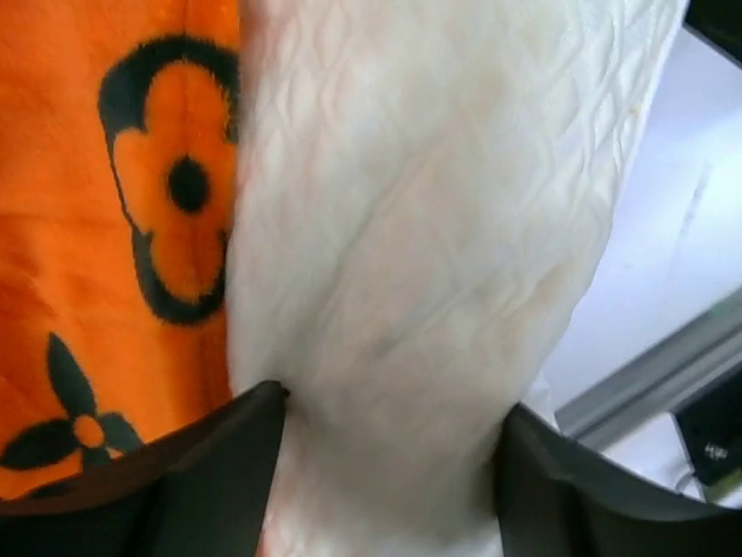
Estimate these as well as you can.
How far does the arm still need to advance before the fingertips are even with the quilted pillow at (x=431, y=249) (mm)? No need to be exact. 23
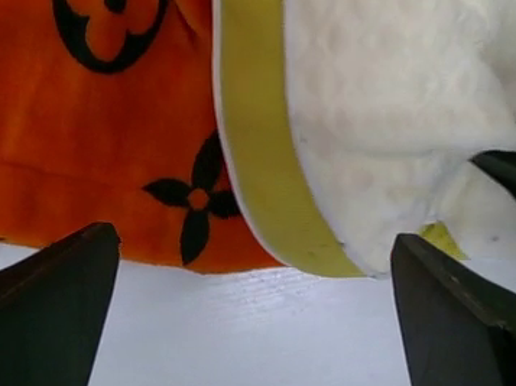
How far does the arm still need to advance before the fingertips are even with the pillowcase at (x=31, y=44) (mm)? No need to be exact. 102
